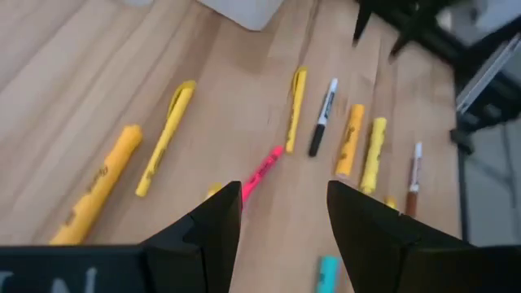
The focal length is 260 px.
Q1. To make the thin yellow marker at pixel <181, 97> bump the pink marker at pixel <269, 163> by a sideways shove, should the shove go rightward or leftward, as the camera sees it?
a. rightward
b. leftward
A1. a

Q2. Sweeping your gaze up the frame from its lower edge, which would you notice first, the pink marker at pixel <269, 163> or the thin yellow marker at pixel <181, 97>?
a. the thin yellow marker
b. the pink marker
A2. b

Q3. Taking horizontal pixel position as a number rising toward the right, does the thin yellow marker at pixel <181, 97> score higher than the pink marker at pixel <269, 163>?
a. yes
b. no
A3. b

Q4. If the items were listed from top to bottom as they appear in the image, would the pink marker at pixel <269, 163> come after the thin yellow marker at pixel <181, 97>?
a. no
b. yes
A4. b

